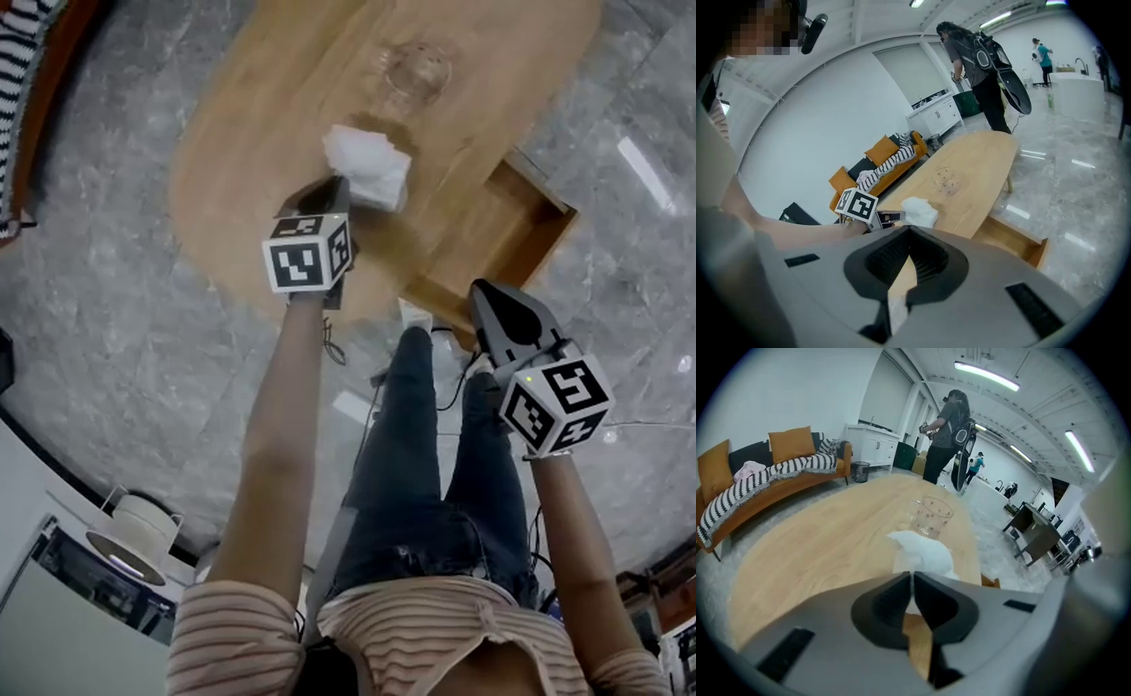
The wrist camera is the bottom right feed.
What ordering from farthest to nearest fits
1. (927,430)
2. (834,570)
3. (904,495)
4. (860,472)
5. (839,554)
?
1. (860,472)
2. (927,430)
3. (904,495)
4. (839,554)
5. (834,570)

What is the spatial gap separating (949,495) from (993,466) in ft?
17.628

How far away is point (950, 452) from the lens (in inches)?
37.74

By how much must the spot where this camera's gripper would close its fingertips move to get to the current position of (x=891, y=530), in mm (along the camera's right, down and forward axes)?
(-58, -30, 139)

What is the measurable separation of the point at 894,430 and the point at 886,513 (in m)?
3.320

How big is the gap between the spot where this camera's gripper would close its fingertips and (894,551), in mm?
110

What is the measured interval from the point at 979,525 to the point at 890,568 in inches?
70.15

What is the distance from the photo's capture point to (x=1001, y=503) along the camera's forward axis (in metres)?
1.884

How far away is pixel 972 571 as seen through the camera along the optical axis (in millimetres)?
223

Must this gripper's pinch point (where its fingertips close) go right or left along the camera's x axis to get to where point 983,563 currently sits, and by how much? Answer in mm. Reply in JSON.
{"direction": "right", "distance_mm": 736}

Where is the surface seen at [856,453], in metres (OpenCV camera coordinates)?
(-0.846, -1.047, 1.272)

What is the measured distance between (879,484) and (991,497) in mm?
2437

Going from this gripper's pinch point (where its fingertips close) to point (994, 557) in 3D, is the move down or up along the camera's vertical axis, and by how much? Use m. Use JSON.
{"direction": "down", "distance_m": 0.394}

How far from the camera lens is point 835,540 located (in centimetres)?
18.0

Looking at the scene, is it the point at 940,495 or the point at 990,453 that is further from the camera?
the point at 990,453

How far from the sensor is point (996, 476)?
3892 millimetres

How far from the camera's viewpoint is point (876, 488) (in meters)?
0.392

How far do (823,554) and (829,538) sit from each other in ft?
0.128

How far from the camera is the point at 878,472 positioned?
201.0 centimetres

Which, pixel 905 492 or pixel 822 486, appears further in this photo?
pixel 822 486

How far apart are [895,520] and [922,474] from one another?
9.065ft

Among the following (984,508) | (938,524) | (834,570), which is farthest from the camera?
(984,508)

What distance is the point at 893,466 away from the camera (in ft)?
8.782

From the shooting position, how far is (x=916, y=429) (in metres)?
2.998

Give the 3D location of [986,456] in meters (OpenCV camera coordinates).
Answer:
(3.473, -3.071, 3.697)

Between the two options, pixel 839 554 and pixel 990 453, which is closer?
pixel 839 554

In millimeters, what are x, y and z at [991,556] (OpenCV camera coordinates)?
(985, 430, 1047)
